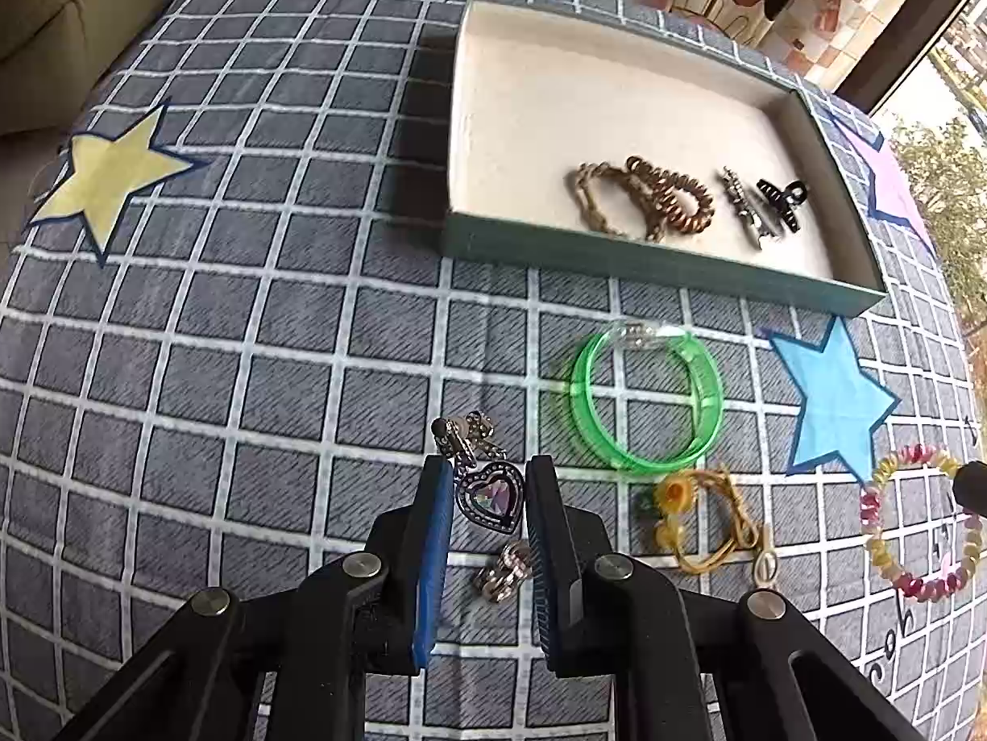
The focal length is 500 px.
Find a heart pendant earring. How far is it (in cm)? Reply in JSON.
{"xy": [487, 481], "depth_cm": 12.6}
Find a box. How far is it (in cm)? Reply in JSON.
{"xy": [554, 92], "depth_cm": 30.5}
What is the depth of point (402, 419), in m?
0.21
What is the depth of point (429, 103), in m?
0.28
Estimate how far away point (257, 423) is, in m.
0.19
